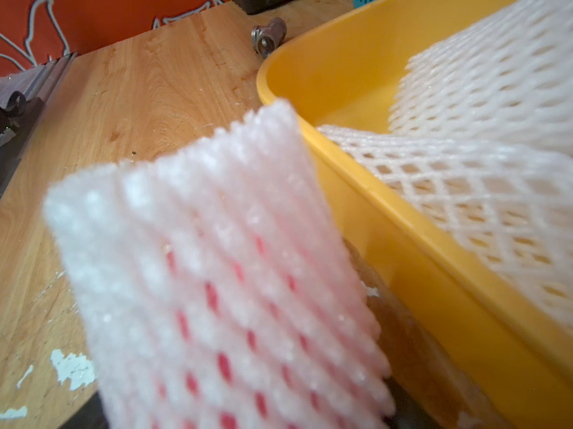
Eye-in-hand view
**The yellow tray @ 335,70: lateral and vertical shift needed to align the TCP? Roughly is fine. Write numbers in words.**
Right six centimetres, up nine centimetres.

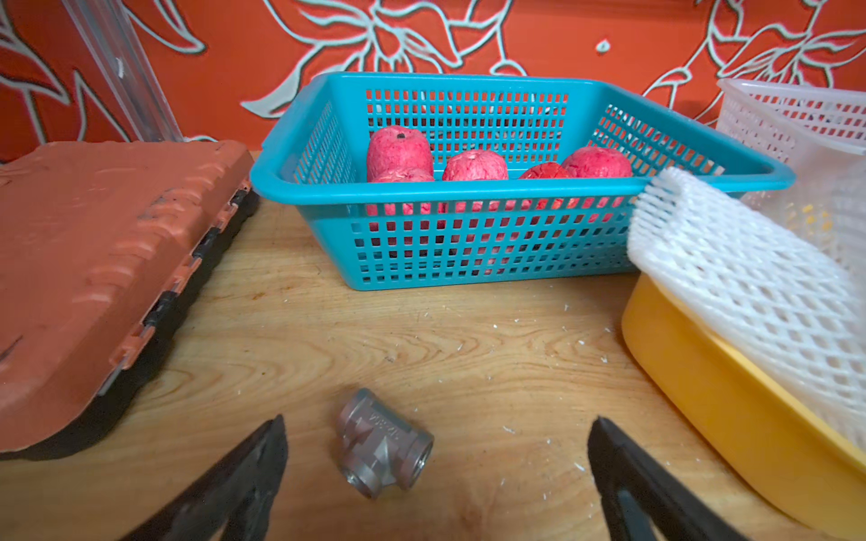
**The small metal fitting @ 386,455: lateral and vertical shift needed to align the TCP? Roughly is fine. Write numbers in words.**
Left two centimetres, down five centimetres.

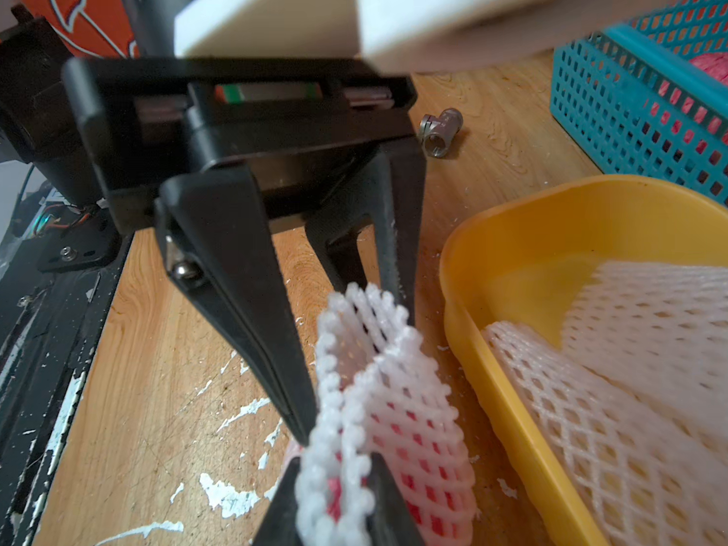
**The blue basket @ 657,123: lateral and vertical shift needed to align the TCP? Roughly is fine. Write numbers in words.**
Right twenty-two centimetres, up eight centimetres.

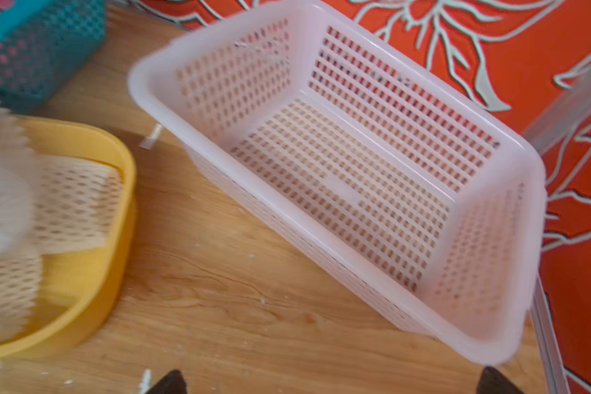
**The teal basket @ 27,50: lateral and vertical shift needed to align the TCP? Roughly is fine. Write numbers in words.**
Left twenty-six centimetres, up nine centimetres.

